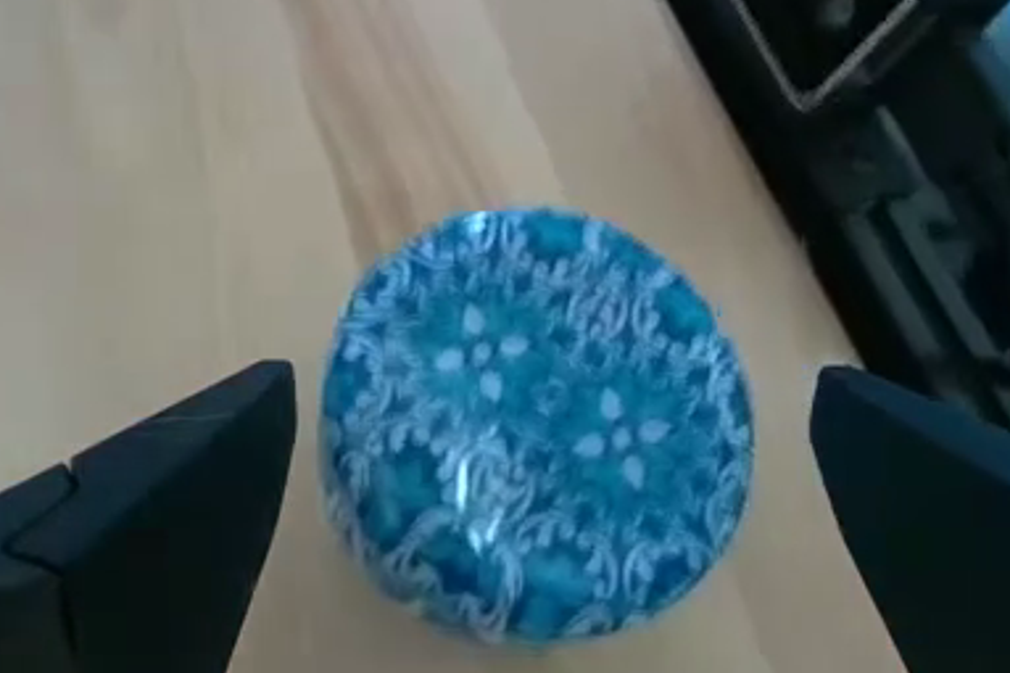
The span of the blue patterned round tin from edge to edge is 6 cm.
